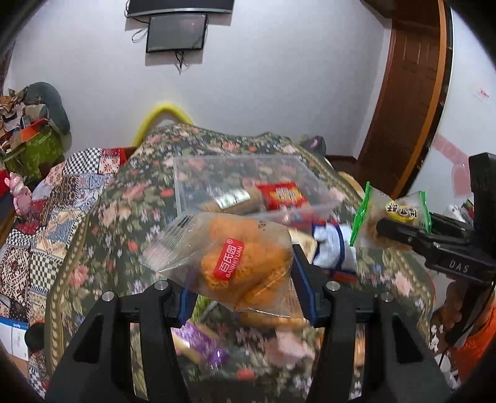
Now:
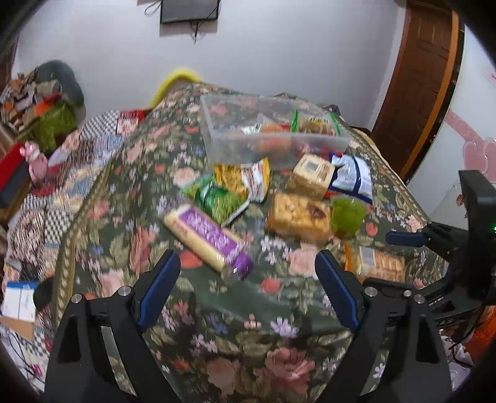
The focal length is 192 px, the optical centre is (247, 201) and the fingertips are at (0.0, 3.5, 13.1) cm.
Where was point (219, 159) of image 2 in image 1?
[190, 246]
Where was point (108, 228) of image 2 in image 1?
[89, 299]
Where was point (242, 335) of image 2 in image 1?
out of view
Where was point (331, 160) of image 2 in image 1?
[313, 232]
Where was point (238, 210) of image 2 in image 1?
[212, 303]
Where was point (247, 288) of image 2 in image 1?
[223, 377]
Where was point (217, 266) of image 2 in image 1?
[194, 359]
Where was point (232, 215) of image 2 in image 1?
[206, 310]
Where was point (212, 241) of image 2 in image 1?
[187, 338]
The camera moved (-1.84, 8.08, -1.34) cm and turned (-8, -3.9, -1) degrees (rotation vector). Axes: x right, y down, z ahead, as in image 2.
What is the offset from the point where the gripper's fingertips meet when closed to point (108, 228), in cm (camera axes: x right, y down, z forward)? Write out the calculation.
Match in image 1: (89, 299)
Lens distortion: too large to triangulate
Depth by eye ≈ 24.3 cm
Right of the camera ≈ -22.3 cm
Down from the camera ≈ 4.4 cm
Offset = (right, down, depth) - fingertips = (-22.3, 4.4, 24.3) - (0.0, 3.5, 13.1) = (-22.3, 0.9, 11.2) cm
Is that point where the fingertips would close? no
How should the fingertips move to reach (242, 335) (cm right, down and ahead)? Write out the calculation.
Match in image 1: out of view, so can't triangulate
Depth by eye ≈ 14.6 cm
Right of the camera ≈ -0.5 cm
Down from the camera ≈ 12.6 cm
Offset = (right, down, depth) - fingertips = (-0.5, 12.6, 14.6) - (0.0, 3.5, 13.1) = (-0.5, 9.1, 1.5) cm
Is that point where the fingertips would close? no
